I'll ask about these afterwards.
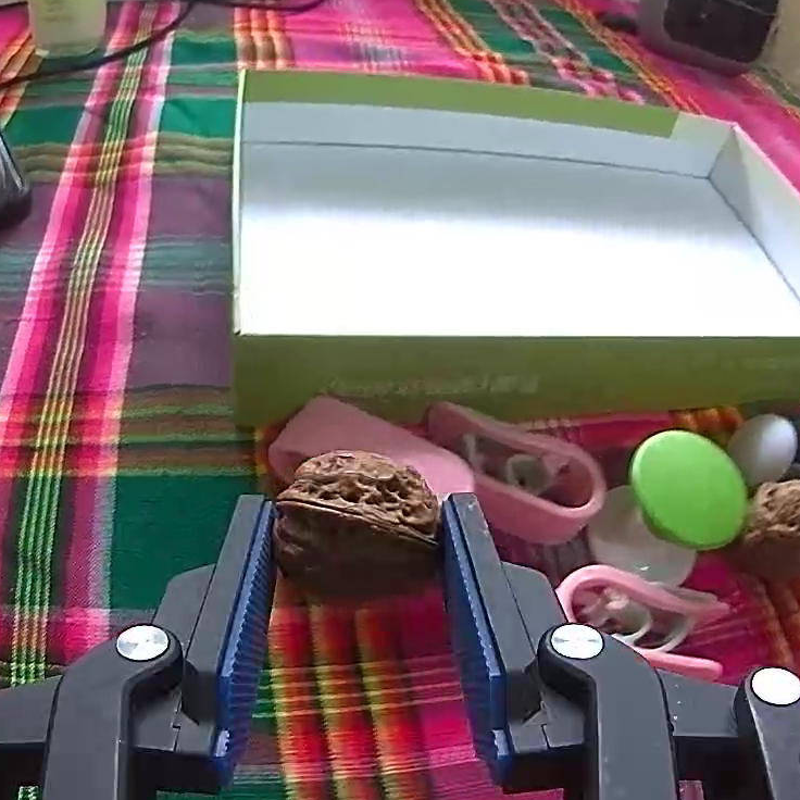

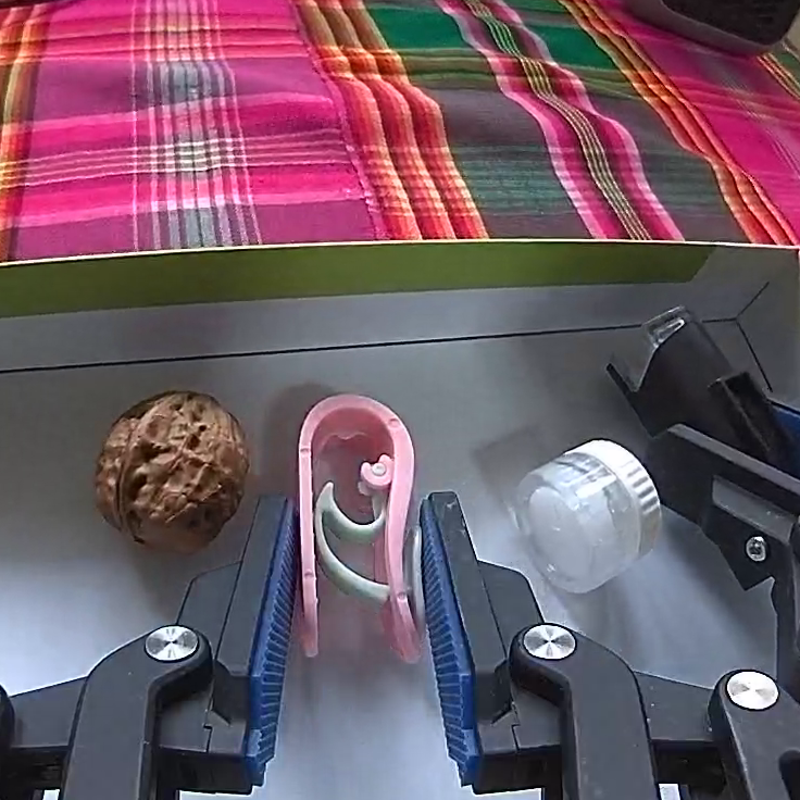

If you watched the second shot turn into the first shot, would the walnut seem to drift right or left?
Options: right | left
right
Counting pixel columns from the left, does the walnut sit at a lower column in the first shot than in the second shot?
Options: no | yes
no
